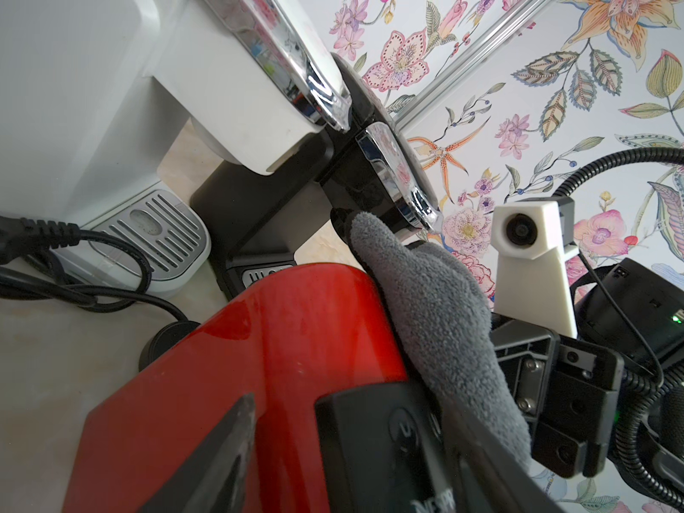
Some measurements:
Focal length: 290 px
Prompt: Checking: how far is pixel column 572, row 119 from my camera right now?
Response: Close to 58 centimetres.

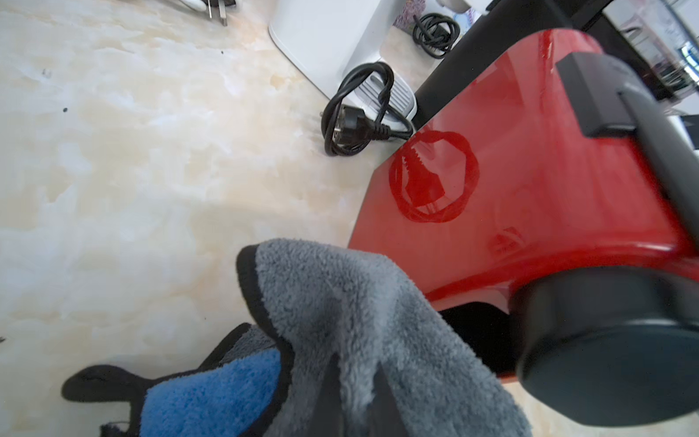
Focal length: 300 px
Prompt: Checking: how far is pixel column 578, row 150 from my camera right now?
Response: Close to 12 centimetres.

